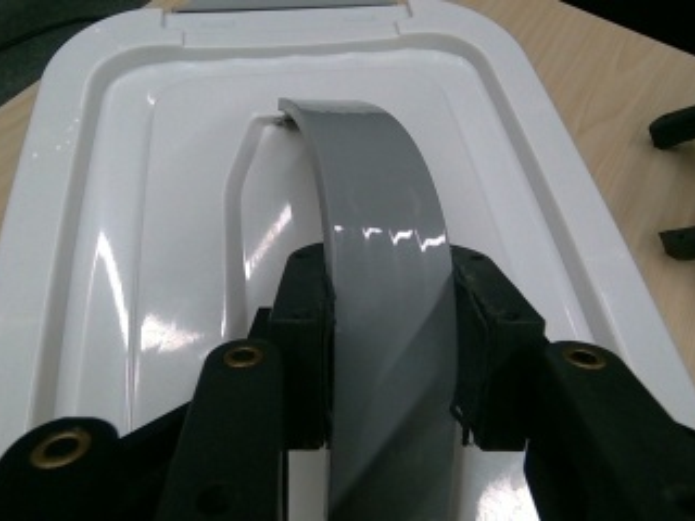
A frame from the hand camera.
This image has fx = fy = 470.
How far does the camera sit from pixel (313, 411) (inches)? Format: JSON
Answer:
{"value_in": 3.1}
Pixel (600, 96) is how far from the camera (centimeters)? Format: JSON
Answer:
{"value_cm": 36.0}
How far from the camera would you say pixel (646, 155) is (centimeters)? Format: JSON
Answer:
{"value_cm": 33.4}
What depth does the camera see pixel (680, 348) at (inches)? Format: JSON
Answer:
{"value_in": 10.5}
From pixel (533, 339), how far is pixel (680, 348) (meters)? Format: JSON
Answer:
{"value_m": 0.252}
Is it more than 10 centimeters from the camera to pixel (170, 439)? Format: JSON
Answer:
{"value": false}
